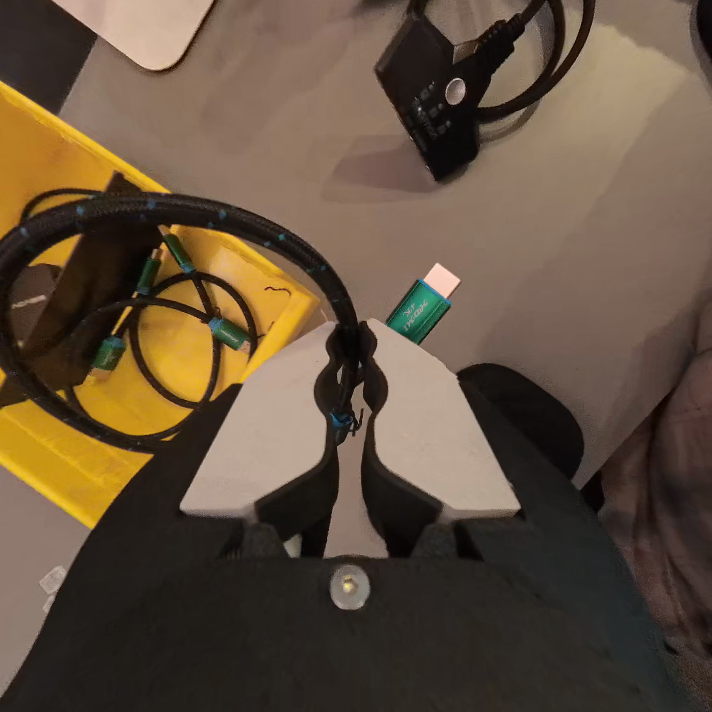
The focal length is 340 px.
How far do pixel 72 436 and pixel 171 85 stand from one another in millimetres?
308

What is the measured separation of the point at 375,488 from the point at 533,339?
10.17 inches

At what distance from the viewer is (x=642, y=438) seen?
0.300m

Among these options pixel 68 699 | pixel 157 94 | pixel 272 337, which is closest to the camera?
pixel 68 699

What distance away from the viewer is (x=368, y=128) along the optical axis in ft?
0.914

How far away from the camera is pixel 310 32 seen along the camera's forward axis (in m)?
0.275

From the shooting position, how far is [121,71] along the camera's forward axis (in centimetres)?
29.4

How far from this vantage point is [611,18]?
253 mm

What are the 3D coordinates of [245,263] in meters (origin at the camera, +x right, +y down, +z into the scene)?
(-0.098, -0.081, 0.295)

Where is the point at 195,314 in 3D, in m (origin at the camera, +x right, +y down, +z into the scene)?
(-0.137, -0.035, 0.284)

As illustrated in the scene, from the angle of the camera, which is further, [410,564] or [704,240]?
[704,240]

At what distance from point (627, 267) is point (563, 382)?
10.2 centimetres

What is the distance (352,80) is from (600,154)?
0.675 feet

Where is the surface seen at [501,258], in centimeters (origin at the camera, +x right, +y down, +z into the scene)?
(12.0, -8.0, 27.8)

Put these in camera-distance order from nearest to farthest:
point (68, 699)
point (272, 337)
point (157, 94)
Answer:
point (68, 699), point (272, 337), point (157, 94)

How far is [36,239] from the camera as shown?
82 millimetres

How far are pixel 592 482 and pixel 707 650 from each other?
0.193 m

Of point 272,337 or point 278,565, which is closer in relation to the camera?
point 278,565

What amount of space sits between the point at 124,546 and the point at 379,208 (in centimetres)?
28.2

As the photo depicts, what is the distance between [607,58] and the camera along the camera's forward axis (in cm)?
25.6

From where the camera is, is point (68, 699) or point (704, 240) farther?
point (704, 240)

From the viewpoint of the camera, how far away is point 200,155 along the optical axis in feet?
0.966

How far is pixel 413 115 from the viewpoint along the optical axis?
232mm
